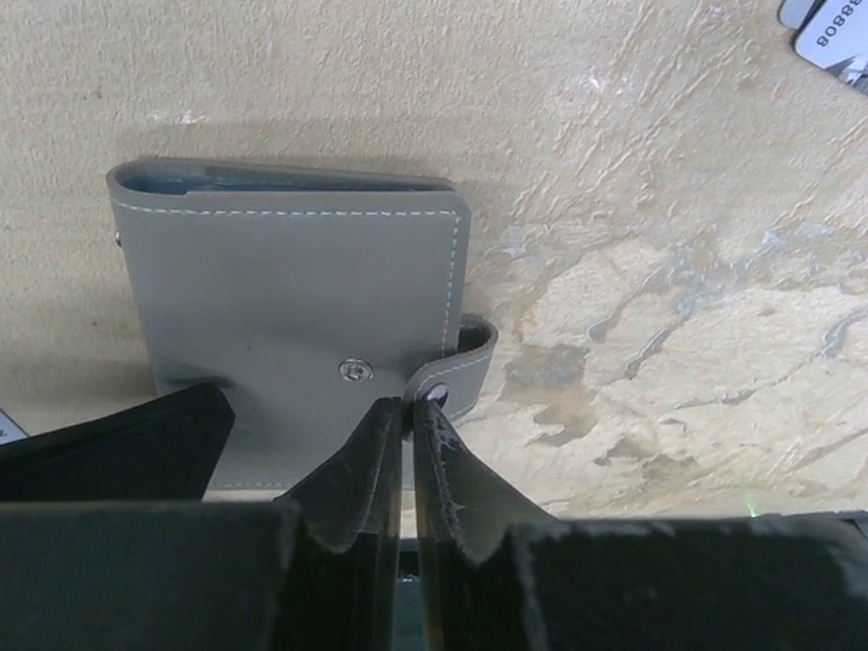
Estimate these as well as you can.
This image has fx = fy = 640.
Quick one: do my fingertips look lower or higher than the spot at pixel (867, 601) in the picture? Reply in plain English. The fingertips are higher in the picture.
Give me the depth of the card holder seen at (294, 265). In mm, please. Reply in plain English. In this image, the depth of the card holder seen at (294, 265) is roughly 140 millimetres.
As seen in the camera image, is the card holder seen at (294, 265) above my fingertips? Yes.
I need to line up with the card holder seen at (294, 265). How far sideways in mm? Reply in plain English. The arm's lateral step to align the jaws with the card holder seen at (294, 265) is 25 millimetres left.
